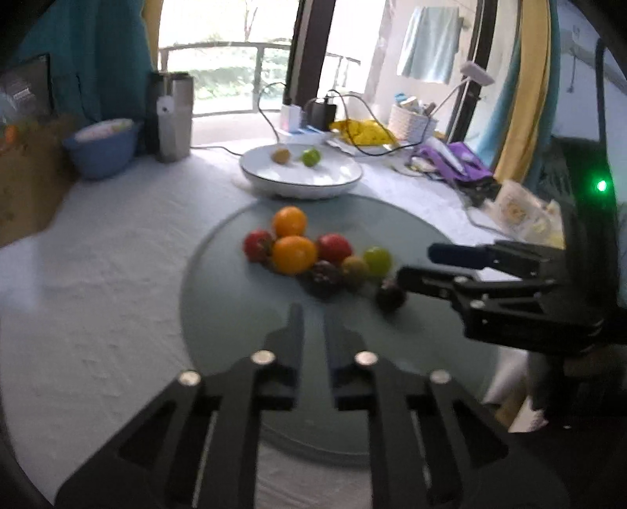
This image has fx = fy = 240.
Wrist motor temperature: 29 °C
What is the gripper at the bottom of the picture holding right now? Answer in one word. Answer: Nothing
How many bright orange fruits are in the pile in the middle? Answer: Two
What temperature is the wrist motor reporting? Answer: The wrist motor is reporting 29 °C.
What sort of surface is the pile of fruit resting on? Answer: The fruit is on a round, grey-green board on a table with a white covering.
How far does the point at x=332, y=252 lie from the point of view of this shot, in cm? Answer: 20.3
